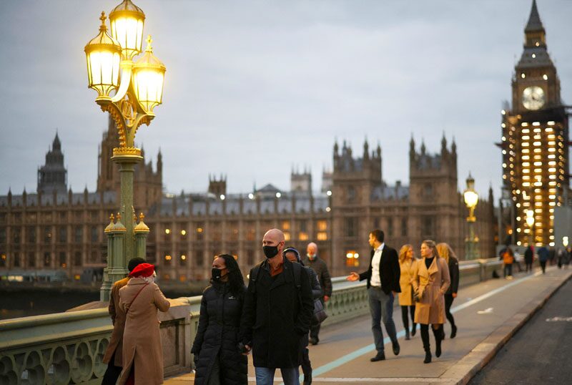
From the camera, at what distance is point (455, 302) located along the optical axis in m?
23.0

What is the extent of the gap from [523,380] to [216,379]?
554 centimetres

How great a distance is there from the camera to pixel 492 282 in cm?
3394

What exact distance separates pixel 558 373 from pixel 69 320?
7.23m

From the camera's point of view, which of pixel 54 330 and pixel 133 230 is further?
pixel 133 230

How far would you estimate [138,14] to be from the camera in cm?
1046

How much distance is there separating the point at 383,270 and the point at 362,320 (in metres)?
6.55

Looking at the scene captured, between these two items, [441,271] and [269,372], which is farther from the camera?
[441,271]

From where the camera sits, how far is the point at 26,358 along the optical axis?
25.3 ft

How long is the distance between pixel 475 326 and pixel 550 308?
6.61m

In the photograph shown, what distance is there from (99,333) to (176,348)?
6.45 feet

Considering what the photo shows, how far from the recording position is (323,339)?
14898 mm

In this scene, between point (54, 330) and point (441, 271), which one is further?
point (441, 271)

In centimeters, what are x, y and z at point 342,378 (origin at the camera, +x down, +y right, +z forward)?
(254, 77, 1032)

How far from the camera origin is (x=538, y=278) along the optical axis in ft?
119

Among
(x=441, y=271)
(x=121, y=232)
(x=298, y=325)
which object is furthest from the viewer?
(x=441, y=271)

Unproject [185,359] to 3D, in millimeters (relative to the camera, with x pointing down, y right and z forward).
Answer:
(2414, -1453, 10945)

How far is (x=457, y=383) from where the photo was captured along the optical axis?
9.82 meters

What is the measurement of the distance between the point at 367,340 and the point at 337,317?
312cm

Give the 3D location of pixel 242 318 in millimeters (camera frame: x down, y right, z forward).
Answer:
(1205, -422, 7270)

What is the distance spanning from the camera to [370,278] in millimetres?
12203

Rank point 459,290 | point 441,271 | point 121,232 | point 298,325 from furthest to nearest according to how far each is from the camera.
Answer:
point 459,290 → point 441,271 → point 121,232 → point 298,325

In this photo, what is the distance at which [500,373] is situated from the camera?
1138 centimetres
